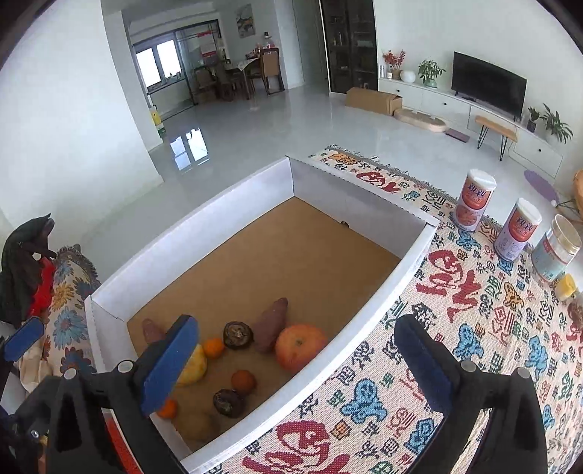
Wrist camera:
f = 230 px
### Judge whether the patterned cloth at pixel (479, 329) lies more than 54 centimetres away from the camera. Write 1 for yes and 0 for no.
0

### Judge whether point (267, 210) lies more than 34 centimetres away from the camera. Write 1 for yes and 0 for no.
1

### Judge whether point (107, 265) lies more than 80 centimetres away from the camera. Write 1 for yes and 0 for no.
1

### Judge whether point (192, 133) lies more than 200 centimetres away from the camera. Write 1 for yes and 0 for no.
1

